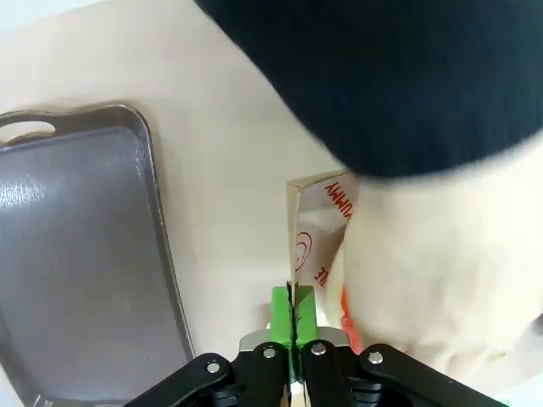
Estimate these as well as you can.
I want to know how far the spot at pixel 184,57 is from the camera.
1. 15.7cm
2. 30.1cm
2. 30.1cm
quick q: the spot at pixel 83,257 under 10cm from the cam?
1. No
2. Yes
1. No
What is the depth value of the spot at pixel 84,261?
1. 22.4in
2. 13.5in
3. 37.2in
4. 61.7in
2. 13.5in
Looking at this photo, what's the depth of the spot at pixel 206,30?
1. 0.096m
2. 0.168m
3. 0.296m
3. 0.296m
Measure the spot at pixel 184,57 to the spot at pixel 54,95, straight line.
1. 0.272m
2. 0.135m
2. 0.135m
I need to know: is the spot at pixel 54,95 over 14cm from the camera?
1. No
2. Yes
2. Yes
